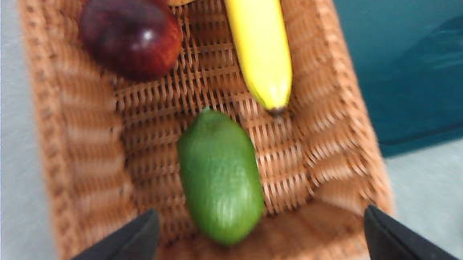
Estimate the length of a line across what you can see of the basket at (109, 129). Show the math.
Actual size ≈ 19.5 cm
Opposite edges: (39, 137), (357, 87)
Size in pixels = √((357 − 39)² + (137 − 87)²) = 322 px
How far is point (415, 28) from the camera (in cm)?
32.8
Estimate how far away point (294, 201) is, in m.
0.274
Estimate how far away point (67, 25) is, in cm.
24.0
